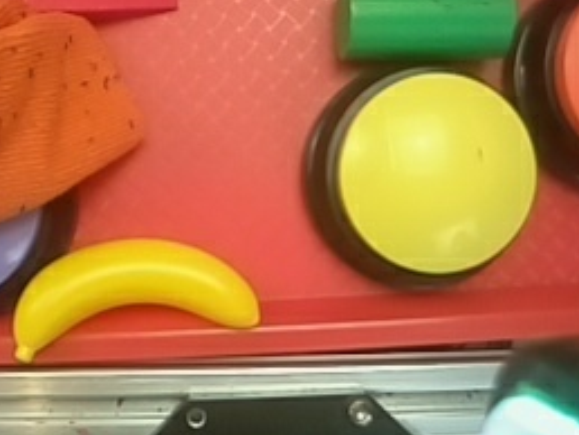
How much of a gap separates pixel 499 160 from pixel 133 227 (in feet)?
0.442

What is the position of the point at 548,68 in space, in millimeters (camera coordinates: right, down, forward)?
(95, -54, 276)

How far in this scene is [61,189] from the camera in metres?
0.242

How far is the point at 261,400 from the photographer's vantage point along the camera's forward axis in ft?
0.864

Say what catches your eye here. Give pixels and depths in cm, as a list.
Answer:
- green cylinder (432, 19): 26.6 cm
- yellow button (436, 167): 25.7 cm

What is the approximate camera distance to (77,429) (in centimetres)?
27.1

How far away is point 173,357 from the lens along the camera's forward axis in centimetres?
27.0

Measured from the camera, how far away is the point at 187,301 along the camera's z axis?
0.263 metres

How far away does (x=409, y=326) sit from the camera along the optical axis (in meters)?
0.278

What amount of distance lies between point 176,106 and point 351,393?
0.409ft

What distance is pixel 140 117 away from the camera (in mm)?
274

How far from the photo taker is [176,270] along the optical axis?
0.854 ft

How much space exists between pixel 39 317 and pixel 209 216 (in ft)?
0.241

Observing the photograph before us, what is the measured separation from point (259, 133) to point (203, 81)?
29 millimetres

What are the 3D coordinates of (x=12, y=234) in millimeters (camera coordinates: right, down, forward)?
(-95, 6, 248)
